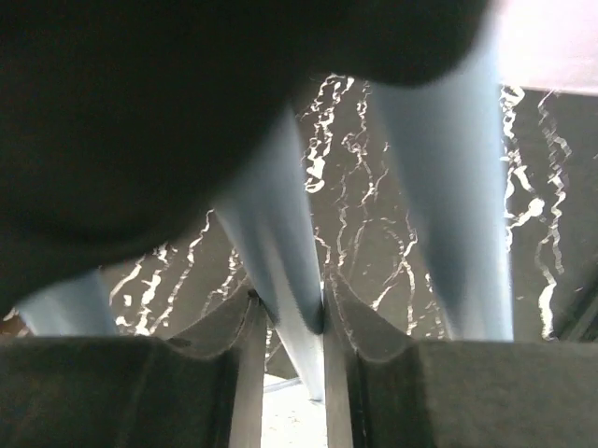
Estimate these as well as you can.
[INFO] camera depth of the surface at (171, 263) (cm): 35.6
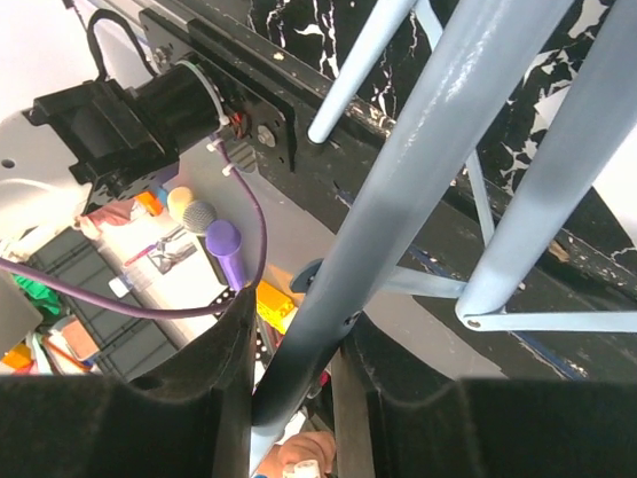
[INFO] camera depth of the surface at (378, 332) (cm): 10.2
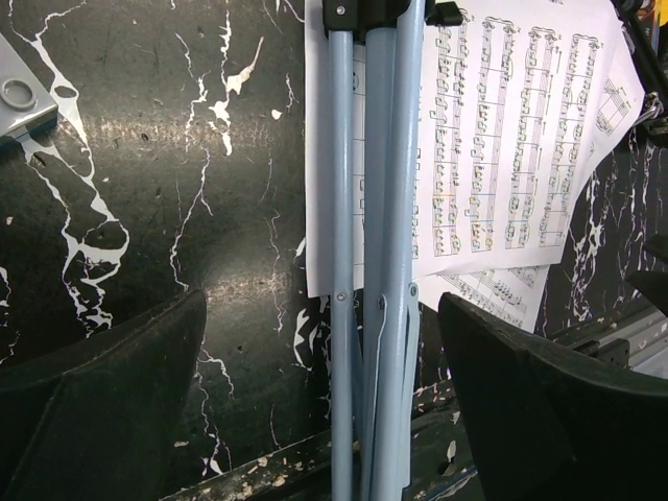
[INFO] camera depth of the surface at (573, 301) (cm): 43.2
